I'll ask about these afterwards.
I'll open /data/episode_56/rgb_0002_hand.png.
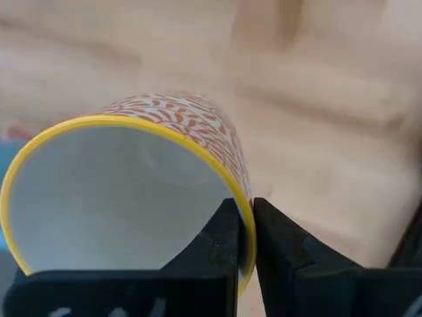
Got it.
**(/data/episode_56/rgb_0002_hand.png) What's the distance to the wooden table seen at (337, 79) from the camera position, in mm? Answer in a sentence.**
The estimated depth of the wooden table seen at (337, 79) from the camera is 316mm.

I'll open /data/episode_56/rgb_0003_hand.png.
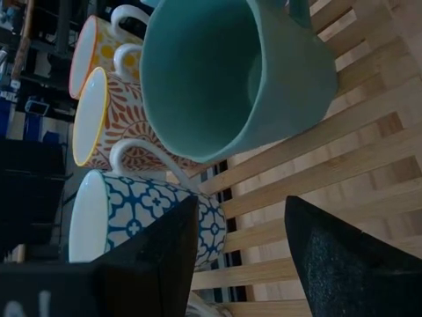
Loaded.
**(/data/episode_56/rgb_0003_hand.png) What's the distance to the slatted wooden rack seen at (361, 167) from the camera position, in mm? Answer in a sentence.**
From the lens, the slatted wooden rack seen at (361, 167) is about 164mm away.

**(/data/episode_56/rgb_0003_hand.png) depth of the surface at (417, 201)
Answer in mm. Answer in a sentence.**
Relative to the camera, the surface at (417, 201) sits at a depth of 139mm.

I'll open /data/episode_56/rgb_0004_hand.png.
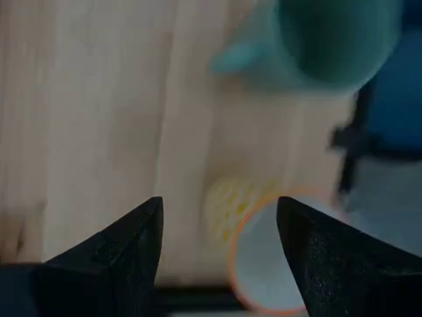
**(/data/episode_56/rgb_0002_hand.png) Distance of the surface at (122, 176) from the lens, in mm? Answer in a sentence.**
The picture puts the surface at (122, 176) at a depth of 127mm.

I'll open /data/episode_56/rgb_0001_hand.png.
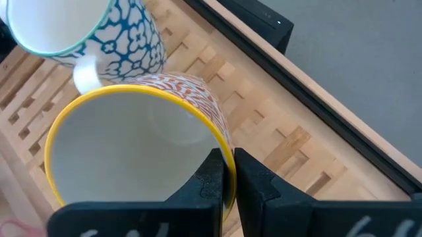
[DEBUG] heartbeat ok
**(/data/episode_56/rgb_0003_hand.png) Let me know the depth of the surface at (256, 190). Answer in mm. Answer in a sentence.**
Seen from the camera, the surface at (256, 190) lies at a depth of 224mm.

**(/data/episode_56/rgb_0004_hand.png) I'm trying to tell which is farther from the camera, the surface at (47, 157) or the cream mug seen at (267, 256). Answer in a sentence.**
Of the surface at (47, 157) and the cream mug seen at (267, 256), the one sitting further away is the surface at (47, 157).

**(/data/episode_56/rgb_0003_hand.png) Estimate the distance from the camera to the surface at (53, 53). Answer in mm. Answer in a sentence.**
Judging by eye, the surface at (53, 53) is 3433mm from the camera.

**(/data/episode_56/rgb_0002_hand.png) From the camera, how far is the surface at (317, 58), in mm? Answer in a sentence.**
The camera is separated from the surface at (317, 58) by 317mm.

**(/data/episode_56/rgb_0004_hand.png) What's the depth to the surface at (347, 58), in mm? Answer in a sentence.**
The surface at (347, 58) has a depth from the camera of 206mm.

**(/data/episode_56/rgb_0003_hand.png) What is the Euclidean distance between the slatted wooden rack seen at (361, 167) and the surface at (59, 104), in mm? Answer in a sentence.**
As the crow flies, the slatted wooden rack seen at (361, 167) to the surface at (59, 104) is 3993mm.

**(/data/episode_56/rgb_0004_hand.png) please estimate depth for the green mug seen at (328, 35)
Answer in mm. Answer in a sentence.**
The green mug seen at (328, 35) lies at roughly 223mm from the camera.

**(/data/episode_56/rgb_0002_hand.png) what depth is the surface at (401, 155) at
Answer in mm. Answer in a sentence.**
The camera sees the surface at (401, 155) at a depth of 314mm.

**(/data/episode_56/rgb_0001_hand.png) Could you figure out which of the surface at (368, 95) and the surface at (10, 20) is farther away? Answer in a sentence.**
Looking at the surface at (368, 95) and the surface at (10, 20), the one further back is the surface at (368, 95).

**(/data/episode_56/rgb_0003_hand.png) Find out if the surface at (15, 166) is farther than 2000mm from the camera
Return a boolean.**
True

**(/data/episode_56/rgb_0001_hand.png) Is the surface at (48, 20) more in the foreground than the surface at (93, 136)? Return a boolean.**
False

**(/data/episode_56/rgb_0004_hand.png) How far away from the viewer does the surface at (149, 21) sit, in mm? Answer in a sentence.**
The picture puts the surface at (149, 21) at a depth of 247mm.

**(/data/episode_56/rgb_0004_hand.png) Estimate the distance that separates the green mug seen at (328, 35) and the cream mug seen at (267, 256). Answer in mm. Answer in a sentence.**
Between the green mug seen at (328, 35) and the cream mug seen at (267, 256), the distance is 171mm.

